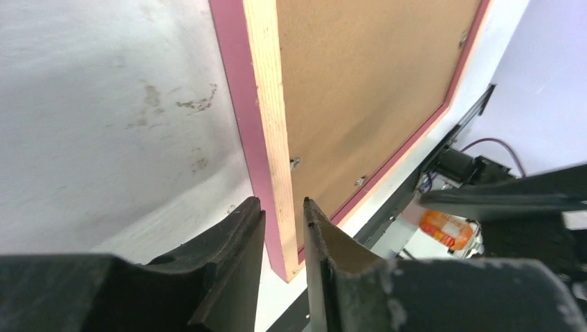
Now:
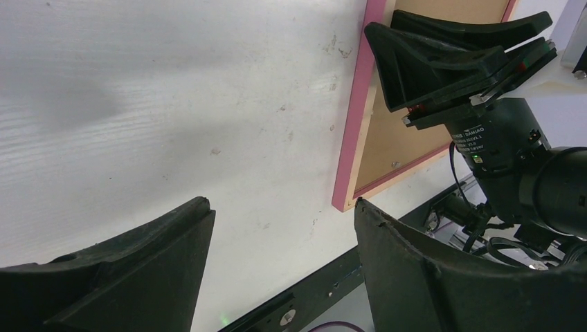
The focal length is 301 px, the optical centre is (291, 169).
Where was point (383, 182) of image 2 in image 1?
[346, 212]
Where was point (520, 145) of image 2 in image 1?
moved
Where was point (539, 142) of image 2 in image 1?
moved
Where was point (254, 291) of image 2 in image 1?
out of view
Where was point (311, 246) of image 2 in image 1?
[261, 310]
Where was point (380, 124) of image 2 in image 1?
[323, 157]
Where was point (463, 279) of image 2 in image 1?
on the gripper
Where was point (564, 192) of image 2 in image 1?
moved
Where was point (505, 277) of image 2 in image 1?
on the gripper
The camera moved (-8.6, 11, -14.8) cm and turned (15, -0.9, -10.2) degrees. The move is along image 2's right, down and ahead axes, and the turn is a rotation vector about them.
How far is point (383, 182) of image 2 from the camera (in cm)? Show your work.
Same point in image 1: (346, 212)
Lens distortion: small
Without the rotation = (346, 212) rotated by (-15, 0.9, 10.2) degrees = (339, 308)
Disparity in y = 308 − 182 = 126 px
Pixels from centre = 308 − 169 = 139 px
Depth = (focal length × move down − pixels from centre × move ahead) / disparity = (301 × 11 − 139 × (-14.8)) / 126 = (3311 − (-2057.2)) / 126 = 5368.2 / 126 = 42.6 cm
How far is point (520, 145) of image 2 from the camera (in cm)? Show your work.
Same point in image 1: it moved, so can't triangulate
Depth by eye ≈ 21.8 cm
